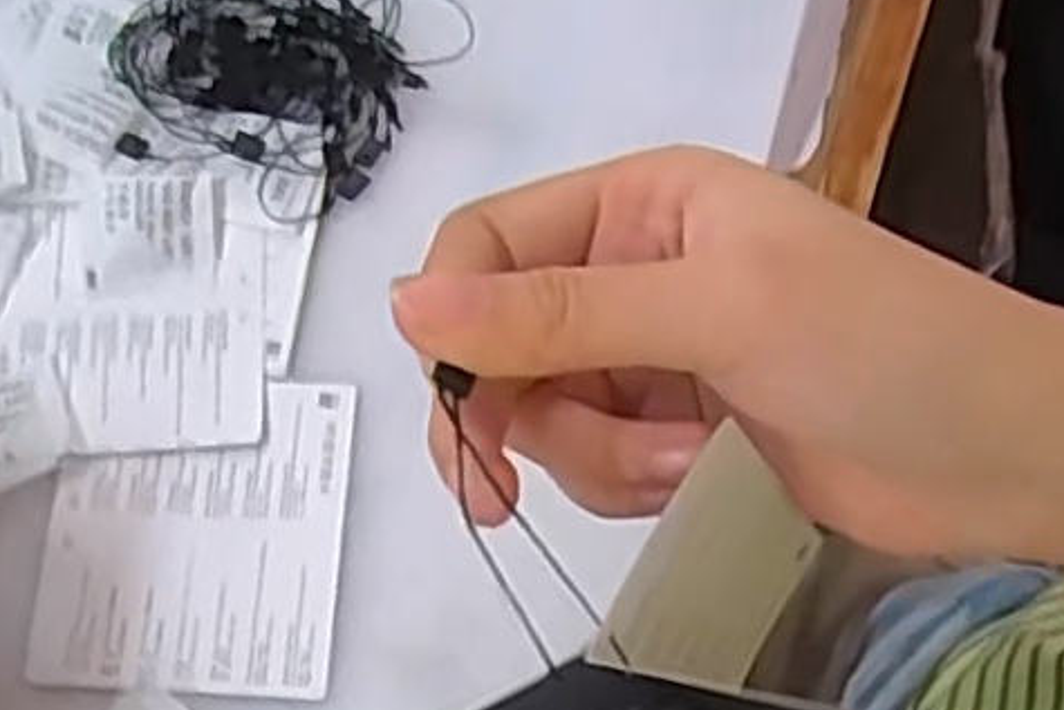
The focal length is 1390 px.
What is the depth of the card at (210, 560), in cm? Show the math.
Opposite edges: (43, 543), (343, 543)
Actual size ≈ 9.0 cm
Size in the image = 343 - 43 = 300 px
Distance from the camera = focal length * actual size / size in the image = 1390 * 9.0 / 300 = 41.7 cm
